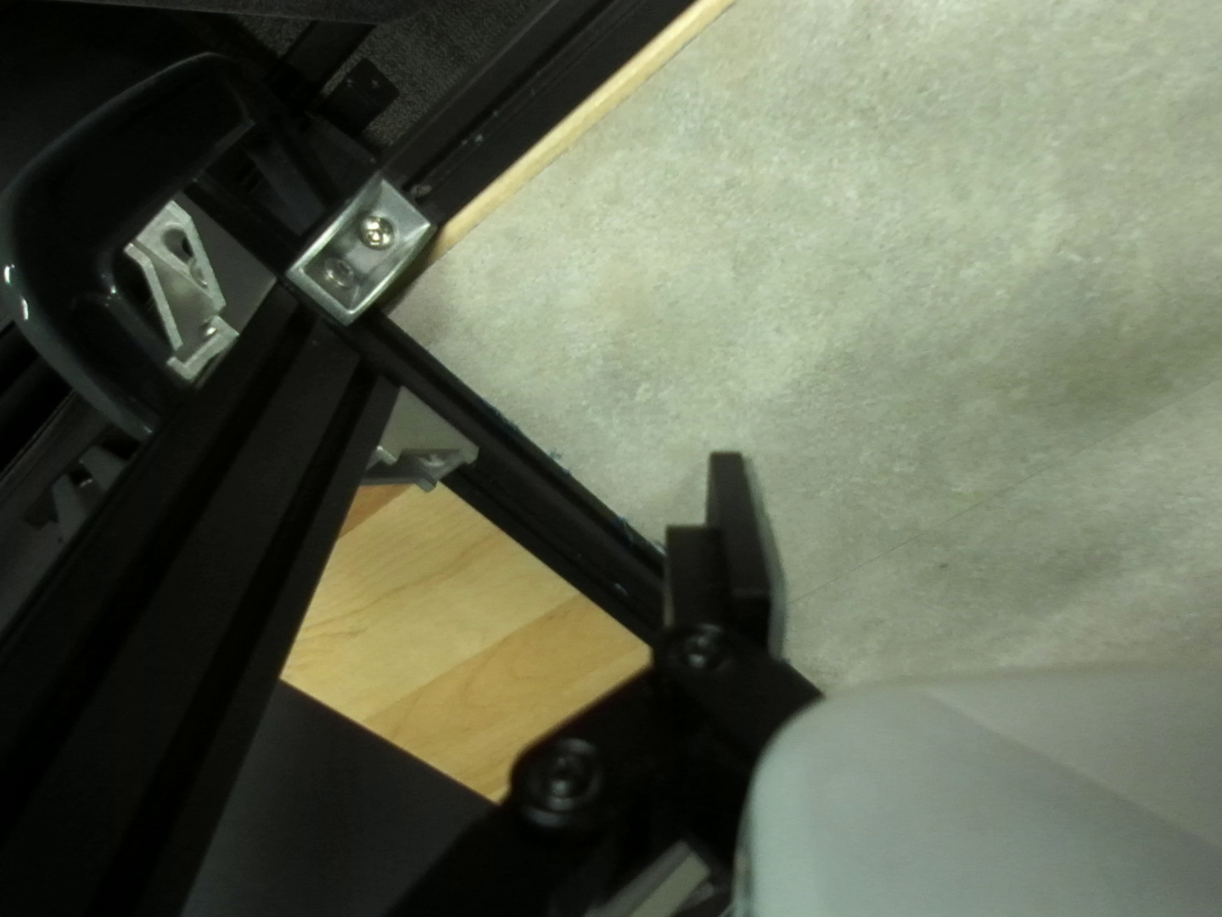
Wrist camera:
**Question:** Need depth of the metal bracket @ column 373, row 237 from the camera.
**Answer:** About 22.9cm.

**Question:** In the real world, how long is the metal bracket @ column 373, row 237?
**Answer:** About 3.4cm.

